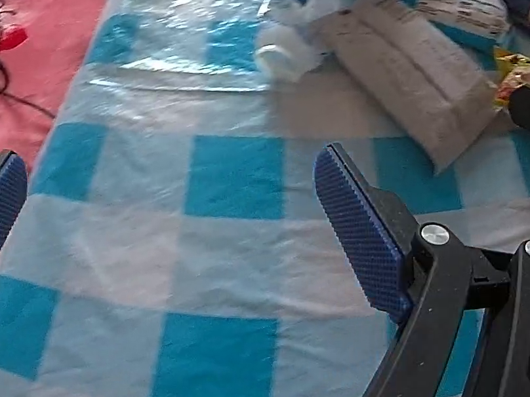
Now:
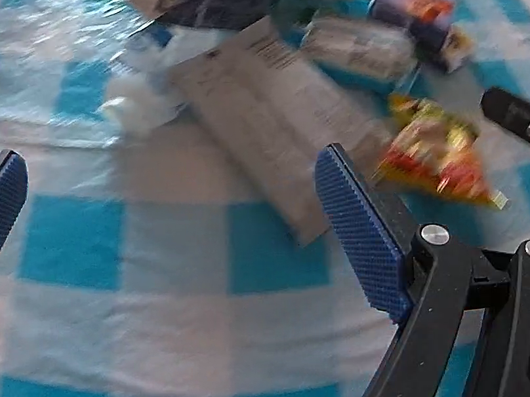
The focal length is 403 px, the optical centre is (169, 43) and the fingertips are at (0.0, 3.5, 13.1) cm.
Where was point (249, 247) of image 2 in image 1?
[395, 175]
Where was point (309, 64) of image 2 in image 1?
[427, 20]
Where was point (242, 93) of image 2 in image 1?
[377, 41]
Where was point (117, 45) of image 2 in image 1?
[255, 6]
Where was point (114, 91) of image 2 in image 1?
[267, 40]
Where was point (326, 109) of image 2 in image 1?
[446, 56]
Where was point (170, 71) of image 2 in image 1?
[312, 25]
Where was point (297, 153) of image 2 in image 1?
[429, 90]
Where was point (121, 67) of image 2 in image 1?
[266, 22]
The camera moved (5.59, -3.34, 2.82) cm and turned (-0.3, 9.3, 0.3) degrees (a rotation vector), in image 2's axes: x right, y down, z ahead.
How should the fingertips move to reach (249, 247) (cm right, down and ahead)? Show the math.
In image 1: (395, 175)
Lens distortion: noticeable, but triangulation still works here
With the camera's turn undone = (395, 175) rotated by (0.3, -9.3, -0.3) degrees = (316, 162)
Disparity in y = 162 - 247 = -85 px
Pixels from centre = 162 - 43 = 119 px
Depth = (focal length * move down - pixels from centre * move ahead) / disparity = (403 * (-3.34) - 119 * 2.82) / (-85) = (-1346.02 - 335.58) / (-85) = -1681.6 / (-85) = 19.8 cm
Right of the camera: about 4.4 cm
Down from the camera: about 11.1 cm
From the fingertips = (right, down, depth) - fingertips = (4.4, 11.1, 19.8) - (0.0, 3.5, 13.1) = (4.4, 7.6, 6.7) cm
Between the fingers? no
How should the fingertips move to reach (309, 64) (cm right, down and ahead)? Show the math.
In image 1: (427, 20)
Lens distortion: too large to triangulate
Estimated depth: about 25.8 cm
Right of the camera: about 9.3 cm
Down from the camera: about 1.4 cm
From the fingertips = (right, down, depth) - fingertips = (9.3, 1.4, 25.8) - (0.0, 3.5, 13.1) = (9.3, -2.1, 12.7) cm
Between the fingers? no
